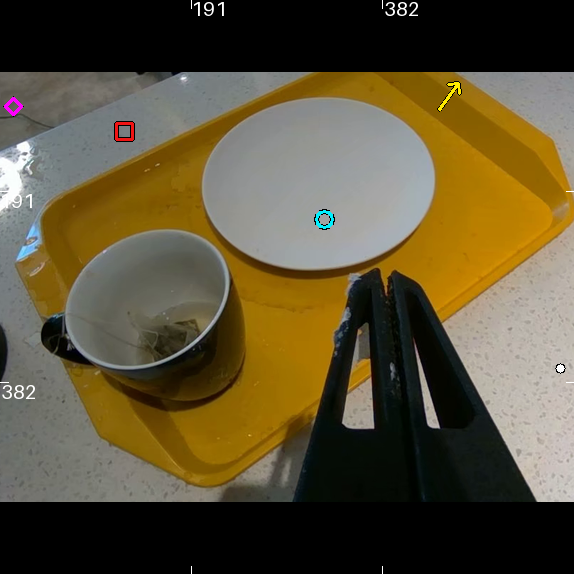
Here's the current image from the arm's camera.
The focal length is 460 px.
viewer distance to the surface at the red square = 0.50 m
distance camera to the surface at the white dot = 0.31 m
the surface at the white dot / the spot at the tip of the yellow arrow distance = 0.29 m
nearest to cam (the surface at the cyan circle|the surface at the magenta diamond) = The surface at the cyan circle
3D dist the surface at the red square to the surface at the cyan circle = 0.24 m
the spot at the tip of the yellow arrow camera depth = 0.44 m
